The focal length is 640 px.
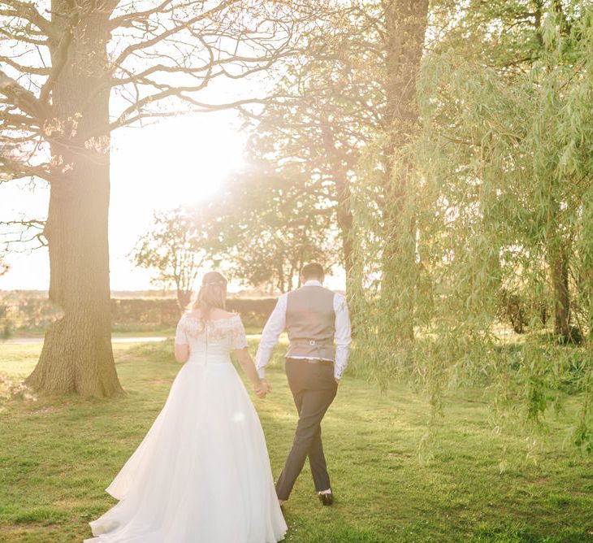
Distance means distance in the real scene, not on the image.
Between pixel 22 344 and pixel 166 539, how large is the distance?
23031mm

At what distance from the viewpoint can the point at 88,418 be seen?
34.8 ft

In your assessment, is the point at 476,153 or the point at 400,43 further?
the point at 400,43

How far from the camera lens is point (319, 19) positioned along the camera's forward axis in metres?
11.4

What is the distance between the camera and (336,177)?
23.0m

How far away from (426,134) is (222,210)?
17062mm

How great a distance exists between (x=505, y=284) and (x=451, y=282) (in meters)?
0.48

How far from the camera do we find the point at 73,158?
1151 centimetres

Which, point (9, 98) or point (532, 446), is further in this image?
point (9, 98)

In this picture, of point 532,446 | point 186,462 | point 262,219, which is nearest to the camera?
point 186,462

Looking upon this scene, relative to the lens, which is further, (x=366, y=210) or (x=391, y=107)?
(x=391, y=107)

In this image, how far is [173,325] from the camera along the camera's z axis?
38000mm

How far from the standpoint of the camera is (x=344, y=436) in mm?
9875

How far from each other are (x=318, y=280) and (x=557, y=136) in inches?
99.9

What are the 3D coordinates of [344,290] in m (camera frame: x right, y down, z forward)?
(0.53, 0.21, 7.07)

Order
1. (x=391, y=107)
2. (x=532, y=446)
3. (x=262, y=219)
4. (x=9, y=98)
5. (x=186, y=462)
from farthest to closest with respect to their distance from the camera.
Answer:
1. (x=262, y=219)
2. (x=391, y=107)
3. (x=9, y=98)
4. (x=532, y=446)
5. (x=186, y=462)

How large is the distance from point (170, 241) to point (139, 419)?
91.4 feet

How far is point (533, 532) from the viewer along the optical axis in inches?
230

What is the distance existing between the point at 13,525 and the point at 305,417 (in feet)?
9.16

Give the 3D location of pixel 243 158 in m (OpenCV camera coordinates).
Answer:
(-1.91, -4.04, 23.06)

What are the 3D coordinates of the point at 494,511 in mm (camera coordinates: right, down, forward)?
(1974, 2396, 6402)

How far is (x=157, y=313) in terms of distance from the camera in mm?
39281

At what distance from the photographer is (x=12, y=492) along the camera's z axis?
6848 mm
